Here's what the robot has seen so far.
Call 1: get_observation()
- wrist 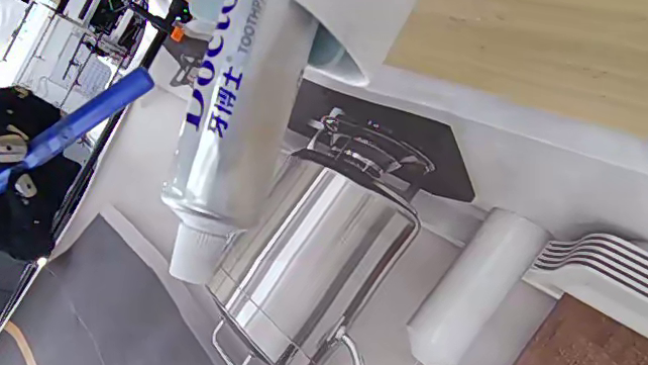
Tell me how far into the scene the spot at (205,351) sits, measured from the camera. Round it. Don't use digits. twenty-nine inches
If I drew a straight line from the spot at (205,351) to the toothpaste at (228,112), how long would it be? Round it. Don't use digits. twenty-five inches
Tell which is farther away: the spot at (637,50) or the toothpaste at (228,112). the spot at (637,50)
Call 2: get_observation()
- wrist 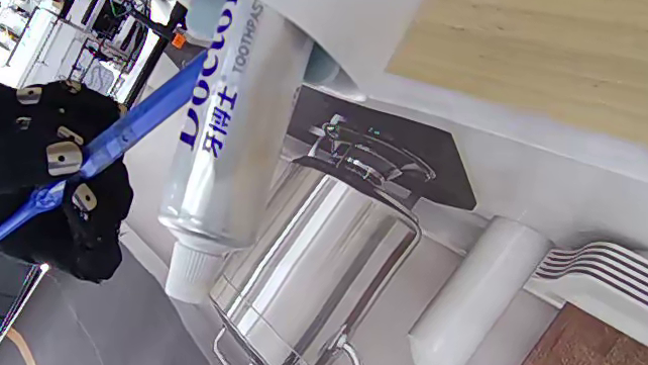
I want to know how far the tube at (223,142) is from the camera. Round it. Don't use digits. seven inches
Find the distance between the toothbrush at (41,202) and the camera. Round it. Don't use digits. ten inches
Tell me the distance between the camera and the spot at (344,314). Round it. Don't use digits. twenty-five inches
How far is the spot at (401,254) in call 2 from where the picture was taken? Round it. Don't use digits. twenty-five inches
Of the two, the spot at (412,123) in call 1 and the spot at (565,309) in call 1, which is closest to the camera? the spot at (565,309) in call 1
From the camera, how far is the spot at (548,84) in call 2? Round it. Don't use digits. eighteen inches
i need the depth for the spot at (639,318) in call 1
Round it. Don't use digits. eighteen inches
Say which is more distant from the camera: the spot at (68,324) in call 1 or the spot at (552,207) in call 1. the spot at (68,324) in call 1
